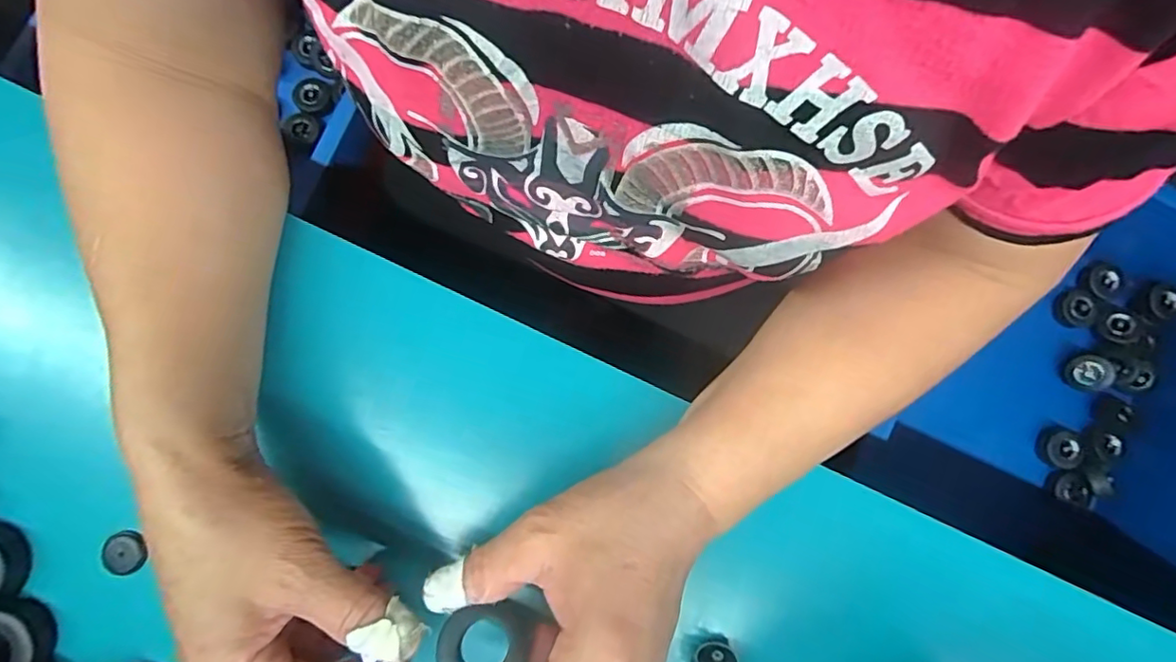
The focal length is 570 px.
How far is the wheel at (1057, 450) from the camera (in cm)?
52.7
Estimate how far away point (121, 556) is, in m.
0.291
